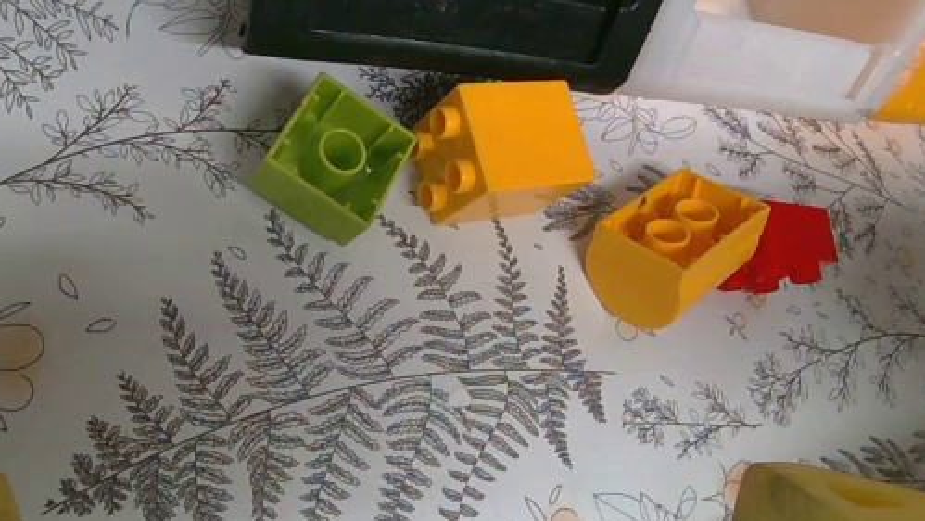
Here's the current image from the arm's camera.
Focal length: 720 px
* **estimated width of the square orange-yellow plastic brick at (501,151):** 0.049 metres
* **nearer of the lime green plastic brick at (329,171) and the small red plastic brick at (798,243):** The lime green plastic brick
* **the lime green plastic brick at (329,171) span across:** 0.032 metres
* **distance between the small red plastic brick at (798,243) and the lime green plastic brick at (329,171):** 0.159 metres
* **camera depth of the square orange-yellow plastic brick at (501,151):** 0.196 metres
